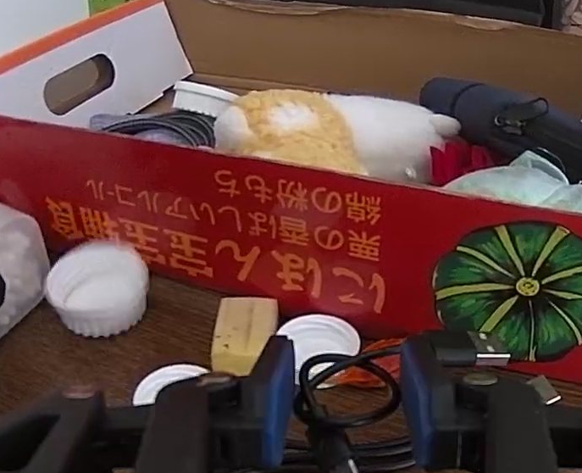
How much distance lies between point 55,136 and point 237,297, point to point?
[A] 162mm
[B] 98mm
B

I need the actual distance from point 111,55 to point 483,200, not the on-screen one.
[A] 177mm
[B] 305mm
B

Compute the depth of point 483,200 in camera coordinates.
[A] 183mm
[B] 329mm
A

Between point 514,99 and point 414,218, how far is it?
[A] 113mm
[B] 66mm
A

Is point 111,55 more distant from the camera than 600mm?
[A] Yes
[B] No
B

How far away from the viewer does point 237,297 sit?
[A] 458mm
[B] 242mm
B

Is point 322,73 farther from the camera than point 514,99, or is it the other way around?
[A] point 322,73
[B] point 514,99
A

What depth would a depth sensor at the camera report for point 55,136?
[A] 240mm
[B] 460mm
A

